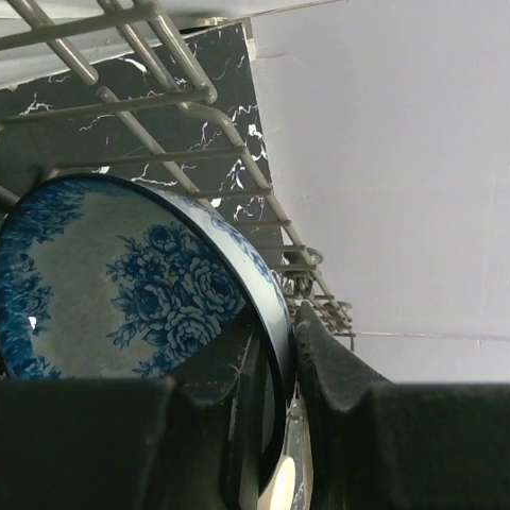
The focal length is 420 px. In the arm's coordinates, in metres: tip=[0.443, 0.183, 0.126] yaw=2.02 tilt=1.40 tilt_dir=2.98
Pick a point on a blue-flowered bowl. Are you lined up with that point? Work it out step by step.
Blue-flowered bowl: pixel (134, 282)
Where the gripper would land, going straight down: (43, 304)
Gap right in the image ≈ -0.012 m (measured parallel to the ground, though from here the point appears right of the landing spot)
Gap up in the image ≈ 0.010 m
Image right, in the arm's axes = (cos(yaw), sin(yaw)) = (cos(2.02), sin(2.02)) = (-0.434, 0.901)
Image up, in the arm's axes = (-sin(yaw), cos(yaw)) = (-0.901, -0.434)
Move = gap right × image right + gap up × image up = -0.012 × (-0.434, 0.901) + 0.010 × (-0.901, -0.434) = (-0.004, -0.015) m
Goal = tip + move = (0.443, 0.183) + (-0.004, -0.015) = (0.439, 0.168) m
Distance to move = √((-0.004)² + (-0.015)²) = 0.016 m
Lined up (within 0.02 m)? 0.016 < 0.02, so yes
